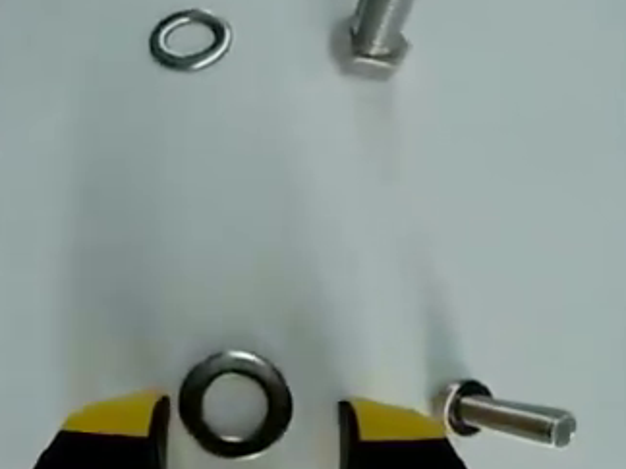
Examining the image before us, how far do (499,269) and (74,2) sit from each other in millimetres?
227

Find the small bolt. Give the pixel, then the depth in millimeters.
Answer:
(507, 415), 101 millimeters

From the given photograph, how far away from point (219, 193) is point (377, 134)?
0.065m

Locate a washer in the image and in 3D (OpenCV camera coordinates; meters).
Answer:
[234,404], at (-0.023, 0.054, 0.120)

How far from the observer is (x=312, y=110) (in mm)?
153

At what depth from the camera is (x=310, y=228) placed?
0.140m

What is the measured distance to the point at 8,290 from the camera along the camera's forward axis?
0.380 ft

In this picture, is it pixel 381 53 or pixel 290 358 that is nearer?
pixel 290 358

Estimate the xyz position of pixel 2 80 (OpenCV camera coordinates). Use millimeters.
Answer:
(-138, -72, 137)

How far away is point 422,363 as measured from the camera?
13.3 cm

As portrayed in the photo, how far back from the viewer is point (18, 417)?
10.5 centimetres

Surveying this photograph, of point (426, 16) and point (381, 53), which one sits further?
point (426, 16)

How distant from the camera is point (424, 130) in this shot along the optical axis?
6.23 inches

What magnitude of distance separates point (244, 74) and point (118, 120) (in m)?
0.053

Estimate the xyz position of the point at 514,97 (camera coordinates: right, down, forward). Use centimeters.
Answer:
(10.0, -6.4, 17.3)

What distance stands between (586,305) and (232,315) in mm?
150

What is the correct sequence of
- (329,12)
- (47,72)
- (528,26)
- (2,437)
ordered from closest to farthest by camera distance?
(2,437), (47,72), (329,12), (528,26)

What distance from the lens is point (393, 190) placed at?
149 mm

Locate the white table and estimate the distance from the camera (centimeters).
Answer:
(570, 199), 16.3 centimeters

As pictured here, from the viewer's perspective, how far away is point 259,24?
16.2cm
